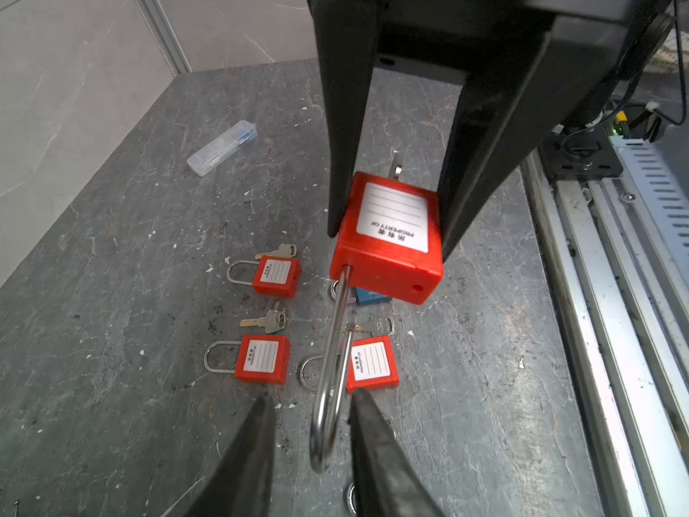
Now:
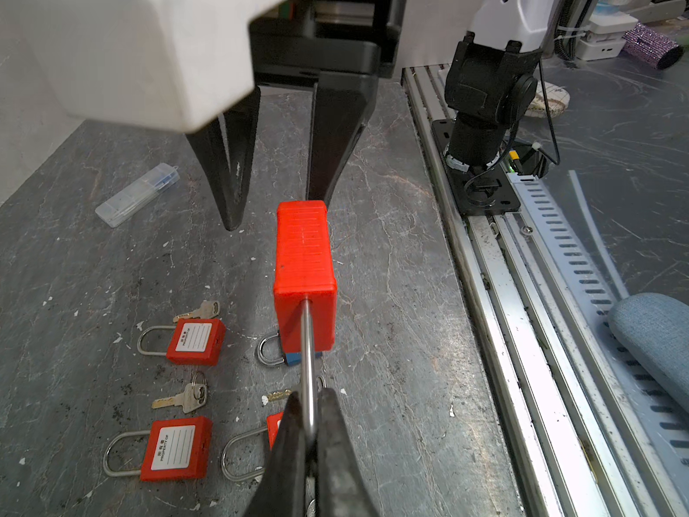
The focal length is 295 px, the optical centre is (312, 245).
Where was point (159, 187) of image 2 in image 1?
[240, 142]
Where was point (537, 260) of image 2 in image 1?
[636, 230]
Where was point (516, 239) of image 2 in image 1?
[613, 207]
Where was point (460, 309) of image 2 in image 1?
[539, 271]
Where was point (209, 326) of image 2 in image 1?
[288, 263]
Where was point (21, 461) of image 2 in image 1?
[141, 352]
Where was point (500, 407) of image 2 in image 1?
[573, 367]
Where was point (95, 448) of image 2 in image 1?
[196, 350]
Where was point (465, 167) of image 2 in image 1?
[559, 128]
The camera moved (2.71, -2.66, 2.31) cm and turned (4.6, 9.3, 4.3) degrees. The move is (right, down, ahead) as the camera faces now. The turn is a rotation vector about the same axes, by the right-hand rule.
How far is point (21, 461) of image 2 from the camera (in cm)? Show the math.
In image 1: (141, 352)
Lens distortion: small, but non-square pixels can throw off triangulation
Depth ~ 26.1 cm
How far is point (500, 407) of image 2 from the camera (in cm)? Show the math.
In image 1: (573, 367)
Lens distortion: small, but non-square pixels can throw off triangulation
Depth ~ 24.6 cm
